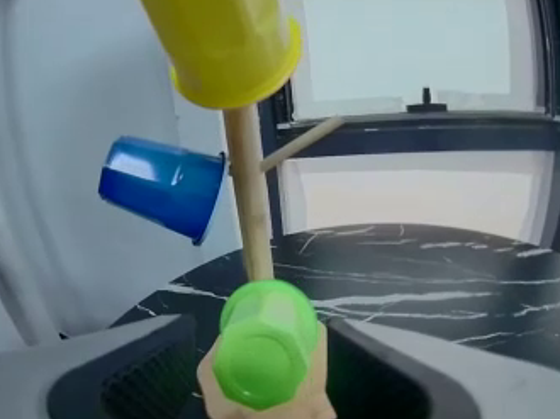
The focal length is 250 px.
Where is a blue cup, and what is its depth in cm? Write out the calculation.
Location: (172, 187)
Opposite edges: (148, 218), (172, 147)
Apparent size = sqrt((172 - 148)^2 + (218 - 147)^2) = 75 px
Real size ≈ 4.8 cm
Distance from the camera = focal length * real size / apparent size = 250 * 4.8 / 75 = 16.0 cm
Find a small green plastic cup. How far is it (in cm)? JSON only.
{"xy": [268, 324], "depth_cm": 8.5}
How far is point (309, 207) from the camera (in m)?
0.827
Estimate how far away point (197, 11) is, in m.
0.077
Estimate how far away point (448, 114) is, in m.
0.597
